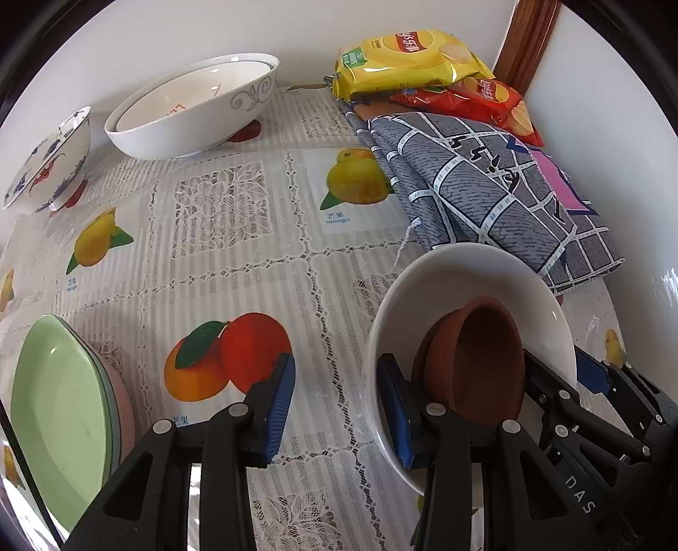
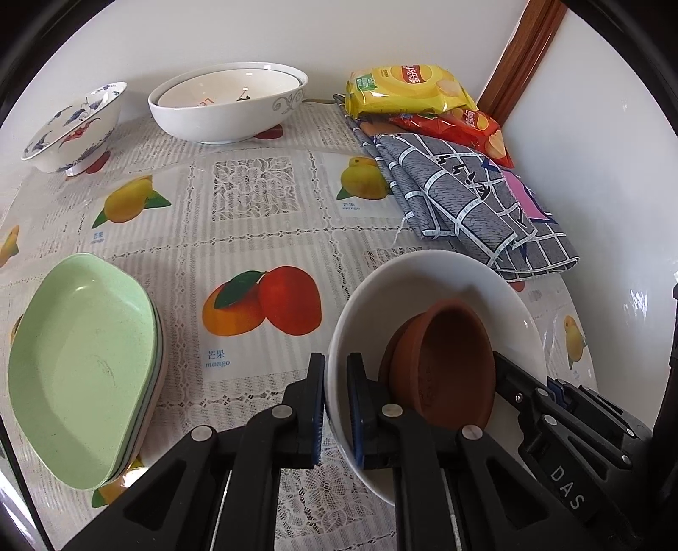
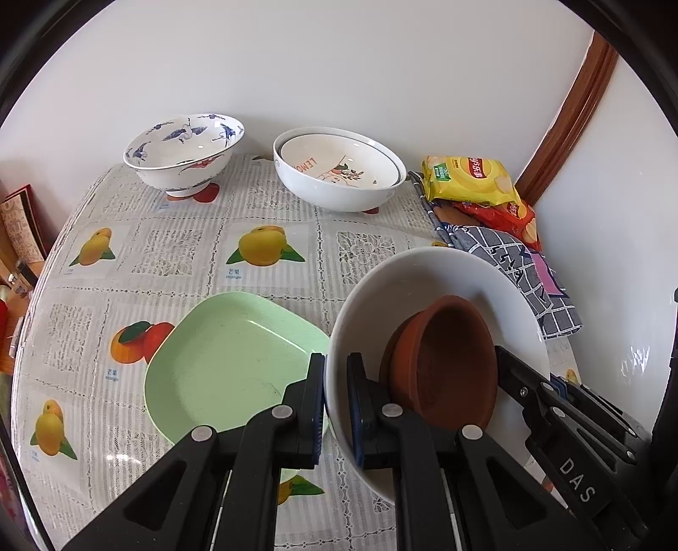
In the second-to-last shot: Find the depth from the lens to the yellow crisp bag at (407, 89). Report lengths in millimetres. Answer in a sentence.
It's about 262 mm away.

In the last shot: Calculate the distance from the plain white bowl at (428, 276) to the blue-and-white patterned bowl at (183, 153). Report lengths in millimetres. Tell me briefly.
About 425 mm.

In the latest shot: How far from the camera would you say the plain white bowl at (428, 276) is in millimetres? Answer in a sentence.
I'd estimate 125 mm.

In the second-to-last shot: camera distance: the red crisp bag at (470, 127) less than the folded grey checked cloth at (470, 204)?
no

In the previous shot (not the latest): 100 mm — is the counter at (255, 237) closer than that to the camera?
no

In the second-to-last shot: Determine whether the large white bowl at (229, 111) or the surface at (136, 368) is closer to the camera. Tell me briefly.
The surface at (136, 368), it seems.

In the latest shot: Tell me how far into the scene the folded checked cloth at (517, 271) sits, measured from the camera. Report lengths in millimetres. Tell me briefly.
Around 348 mm.

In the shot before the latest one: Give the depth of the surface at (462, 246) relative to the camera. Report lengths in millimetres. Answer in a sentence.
That's 234 mm.

